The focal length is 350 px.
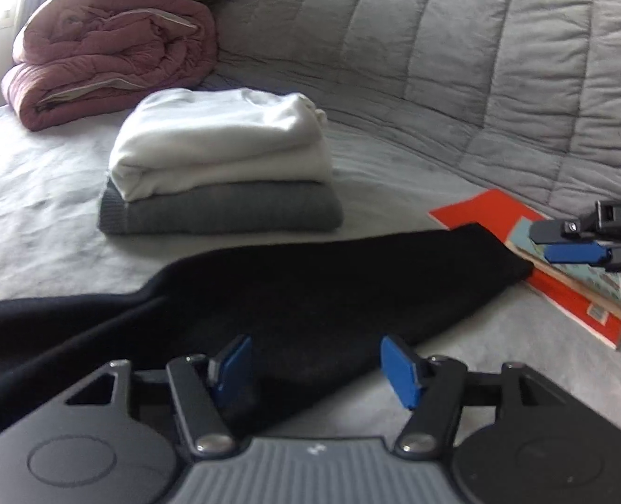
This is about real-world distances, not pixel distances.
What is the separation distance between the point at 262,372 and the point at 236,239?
0.402 ft

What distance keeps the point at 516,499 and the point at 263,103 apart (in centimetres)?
28.0

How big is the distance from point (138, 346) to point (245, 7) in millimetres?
851

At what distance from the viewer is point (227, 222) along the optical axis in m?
0.25

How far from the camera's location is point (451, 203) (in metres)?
0.33

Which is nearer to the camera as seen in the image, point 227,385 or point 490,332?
point 227,385

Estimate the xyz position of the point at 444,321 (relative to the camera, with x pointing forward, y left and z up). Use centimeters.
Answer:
(19.0, -7.7, -4.0)

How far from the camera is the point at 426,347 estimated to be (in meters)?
0.18

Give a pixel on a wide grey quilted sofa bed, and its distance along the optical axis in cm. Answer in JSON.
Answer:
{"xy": [484, 47], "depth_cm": 41.1}

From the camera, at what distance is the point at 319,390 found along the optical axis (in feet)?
0.49

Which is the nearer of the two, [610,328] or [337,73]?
[610,328]

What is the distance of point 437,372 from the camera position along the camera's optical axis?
0.299 feet

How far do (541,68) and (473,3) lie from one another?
15.4 cm

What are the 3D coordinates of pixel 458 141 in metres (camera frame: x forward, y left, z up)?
(0.448, -0.209, 0.158)

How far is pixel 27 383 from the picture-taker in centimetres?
11.3

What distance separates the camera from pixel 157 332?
0.16 m

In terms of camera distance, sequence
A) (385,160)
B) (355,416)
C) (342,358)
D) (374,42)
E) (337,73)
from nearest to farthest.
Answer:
(355,416), (342,358), (385,160), (374,42), (337,73)

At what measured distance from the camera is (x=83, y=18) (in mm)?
497

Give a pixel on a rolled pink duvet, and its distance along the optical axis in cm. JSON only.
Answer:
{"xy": [110, 61], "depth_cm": 57.4}
